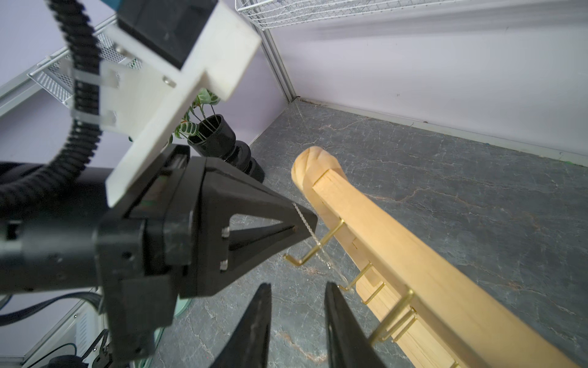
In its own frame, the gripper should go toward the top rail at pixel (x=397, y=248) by 0.048m to the right and 0.016m up.
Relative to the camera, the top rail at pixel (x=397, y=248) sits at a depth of 0.098m.
